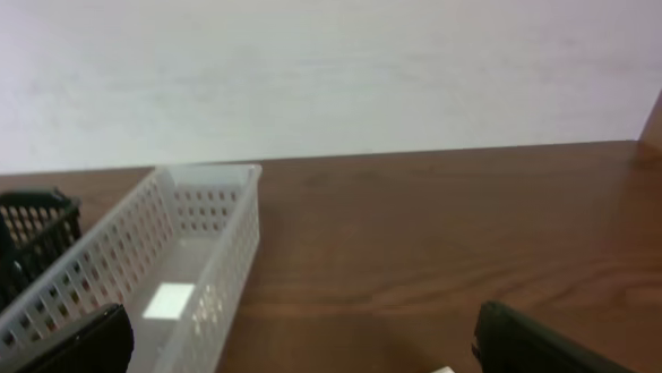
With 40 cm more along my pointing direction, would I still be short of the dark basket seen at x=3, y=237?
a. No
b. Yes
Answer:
a. No
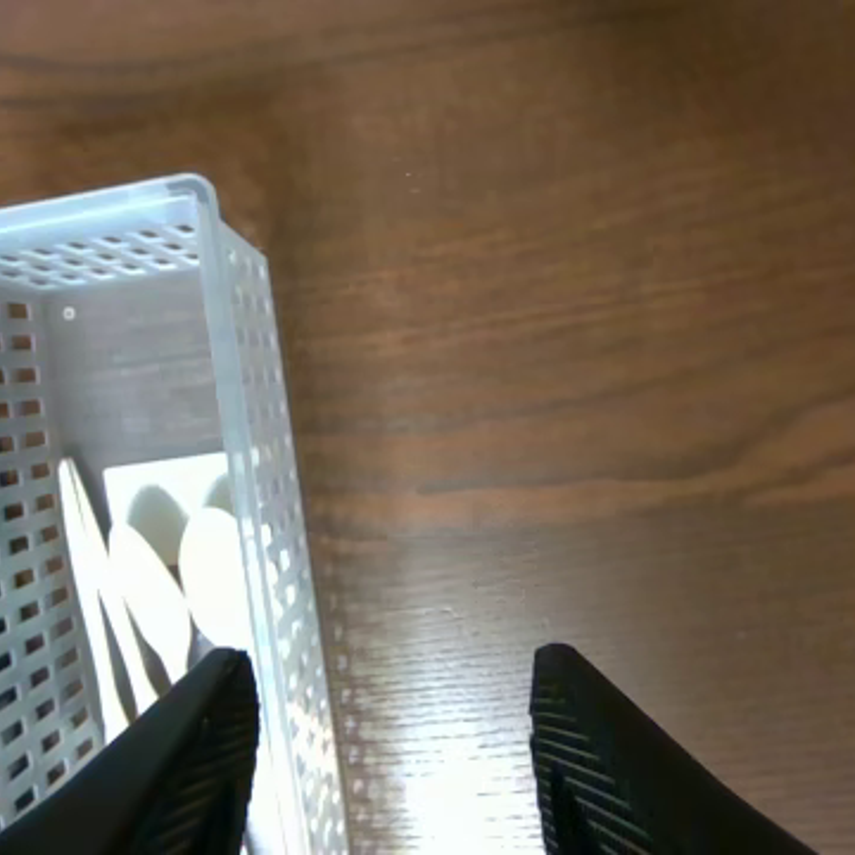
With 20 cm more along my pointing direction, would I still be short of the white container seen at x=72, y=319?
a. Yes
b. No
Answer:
a. Yes
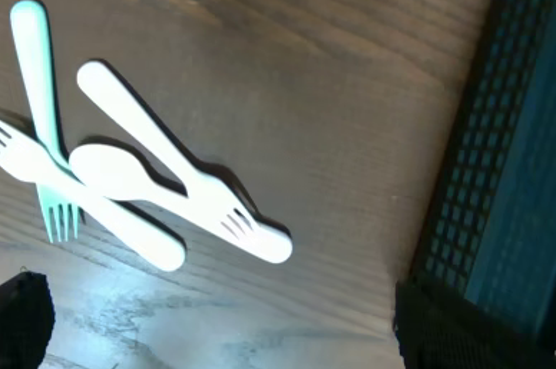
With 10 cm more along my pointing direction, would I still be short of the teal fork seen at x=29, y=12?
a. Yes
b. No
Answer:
a. Yes
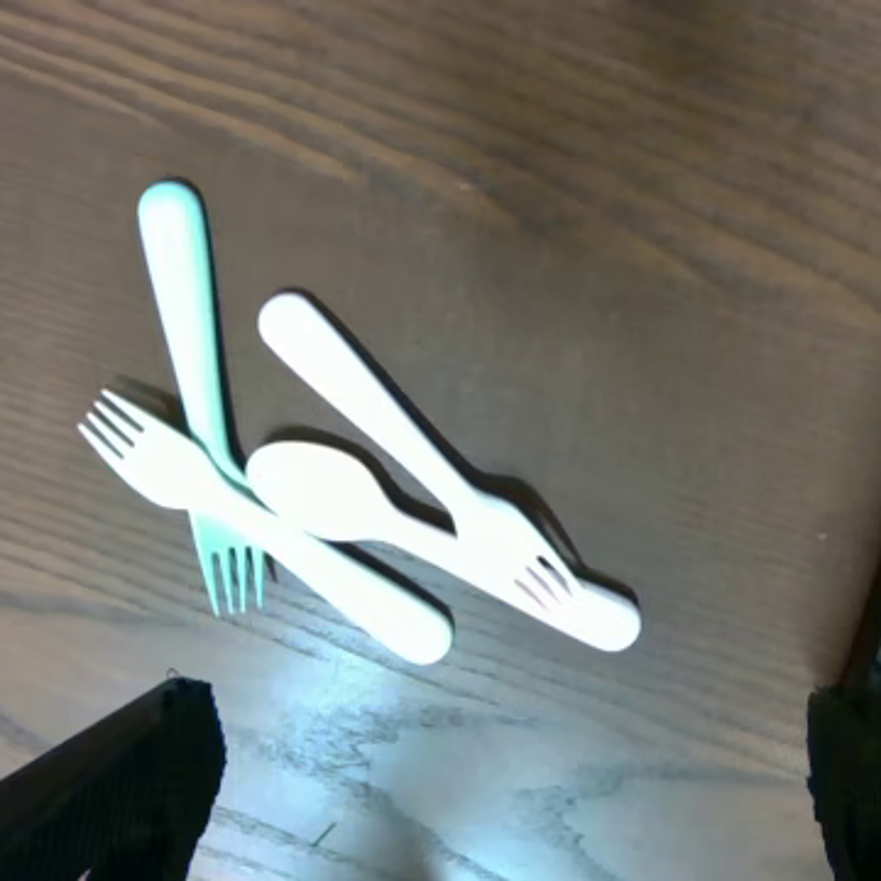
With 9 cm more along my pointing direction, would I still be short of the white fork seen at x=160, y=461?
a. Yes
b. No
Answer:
a. Yes
